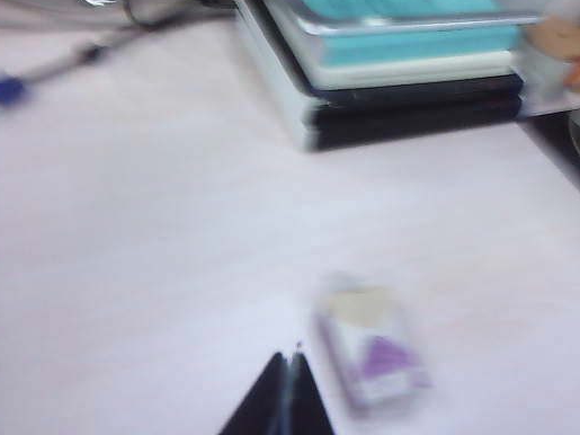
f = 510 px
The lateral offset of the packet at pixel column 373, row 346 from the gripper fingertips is 3.1 cm right.
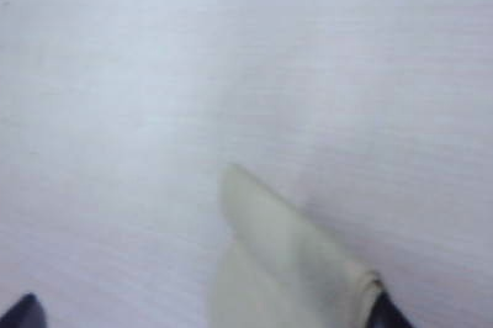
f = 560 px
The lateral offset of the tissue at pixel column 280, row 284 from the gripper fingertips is 1.3 cm right.
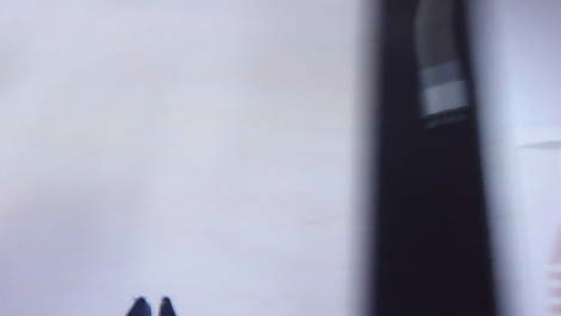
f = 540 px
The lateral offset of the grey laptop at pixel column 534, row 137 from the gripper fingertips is 15.1 cm right.
